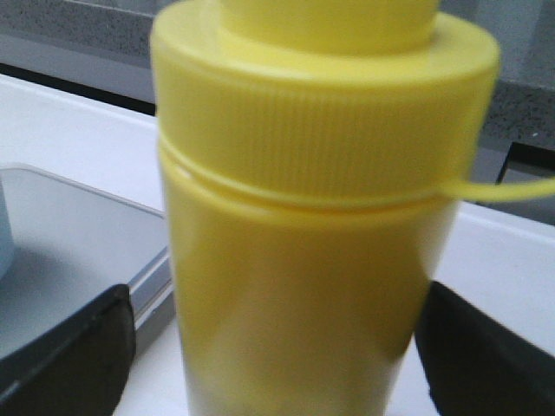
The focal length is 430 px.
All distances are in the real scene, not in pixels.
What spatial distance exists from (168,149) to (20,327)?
5.32 inches

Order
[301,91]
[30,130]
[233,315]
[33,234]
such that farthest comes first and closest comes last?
1. [30,130]
2. [33,234]
3. [233,315]
4. [301,91]

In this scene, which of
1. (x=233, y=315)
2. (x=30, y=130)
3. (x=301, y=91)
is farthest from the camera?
(x=30, y=130)

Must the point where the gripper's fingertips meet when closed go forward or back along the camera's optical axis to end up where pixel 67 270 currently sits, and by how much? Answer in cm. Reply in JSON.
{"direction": "forward", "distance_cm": 8.0}

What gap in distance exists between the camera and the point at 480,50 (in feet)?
0.320

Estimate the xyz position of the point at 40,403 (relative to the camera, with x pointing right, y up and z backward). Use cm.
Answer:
(-4.0, -3.5, -7.3)

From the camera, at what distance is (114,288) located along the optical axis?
113 millimetres

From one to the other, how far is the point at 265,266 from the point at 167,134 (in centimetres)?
3.0

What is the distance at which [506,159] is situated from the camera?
311mm

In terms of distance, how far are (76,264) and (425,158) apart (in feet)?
0.580

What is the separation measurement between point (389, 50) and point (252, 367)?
0.224ft

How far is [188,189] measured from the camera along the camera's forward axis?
0.076 metres

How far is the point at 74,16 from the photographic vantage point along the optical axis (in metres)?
0.404

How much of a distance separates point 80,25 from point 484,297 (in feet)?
1.336

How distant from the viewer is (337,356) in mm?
89

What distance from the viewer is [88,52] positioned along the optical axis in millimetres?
425

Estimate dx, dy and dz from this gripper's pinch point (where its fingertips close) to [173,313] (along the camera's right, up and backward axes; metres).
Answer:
(-0.057, -0.029, -0.109)

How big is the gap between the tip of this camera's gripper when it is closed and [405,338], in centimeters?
3.2

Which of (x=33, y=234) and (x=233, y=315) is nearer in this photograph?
(x=233, y=315)

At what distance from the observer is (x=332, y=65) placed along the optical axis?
0.221ft

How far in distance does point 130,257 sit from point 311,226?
0.157m

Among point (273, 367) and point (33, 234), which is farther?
point (33, 234)

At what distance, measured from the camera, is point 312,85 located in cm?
6.2

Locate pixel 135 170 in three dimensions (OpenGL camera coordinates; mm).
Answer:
(-111, 22, -343)

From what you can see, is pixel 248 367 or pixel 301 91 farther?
pixel 248 367

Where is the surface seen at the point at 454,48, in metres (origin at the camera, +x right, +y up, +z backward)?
(0.037, 0.031, -0.088)

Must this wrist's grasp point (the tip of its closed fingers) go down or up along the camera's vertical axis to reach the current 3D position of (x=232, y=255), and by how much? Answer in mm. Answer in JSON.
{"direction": "up", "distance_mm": 22}
